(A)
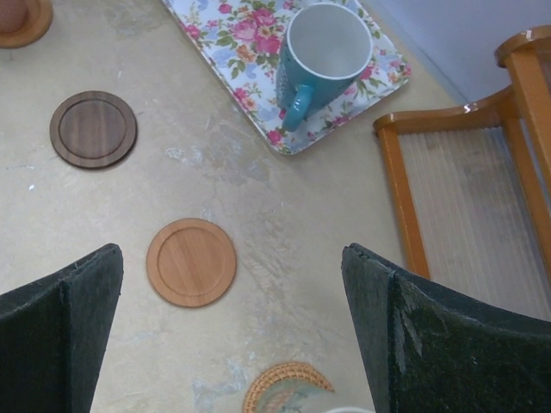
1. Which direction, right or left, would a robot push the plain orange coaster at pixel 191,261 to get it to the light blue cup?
Right
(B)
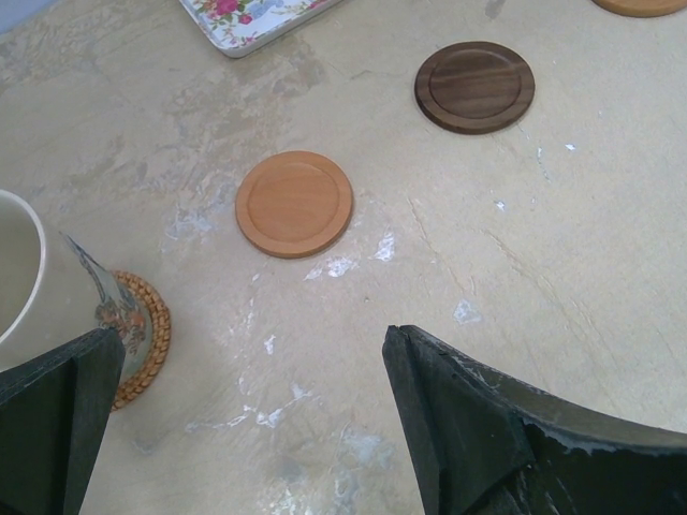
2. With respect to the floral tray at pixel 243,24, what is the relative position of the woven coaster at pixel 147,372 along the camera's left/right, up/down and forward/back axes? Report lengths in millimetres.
58 millimetres to the left, 304 millimetres down and 114 millimetres back
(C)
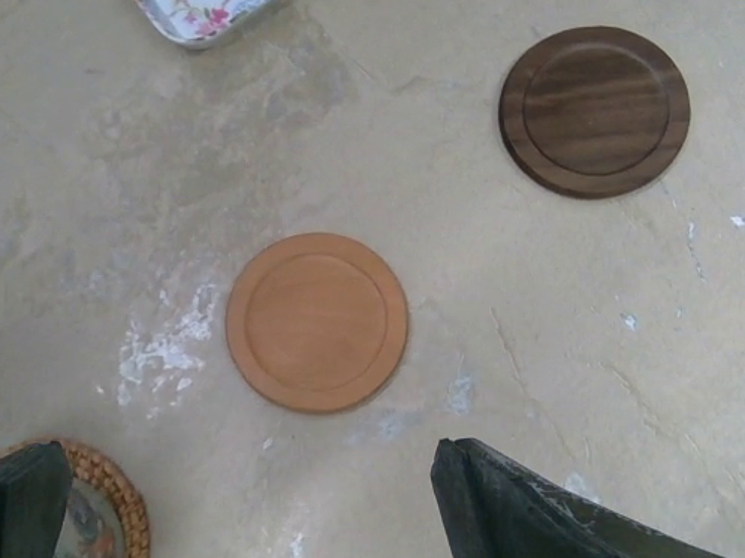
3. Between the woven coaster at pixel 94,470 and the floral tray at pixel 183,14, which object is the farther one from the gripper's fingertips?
The floral tray
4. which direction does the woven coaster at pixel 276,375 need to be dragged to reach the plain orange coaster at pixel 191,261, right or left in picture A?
Left
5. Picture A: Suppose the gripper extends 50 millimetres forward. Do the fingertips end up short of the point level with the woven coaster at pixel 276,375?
No
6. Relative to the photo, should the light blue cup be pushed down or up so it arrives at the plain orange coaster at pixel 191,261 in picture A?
Down
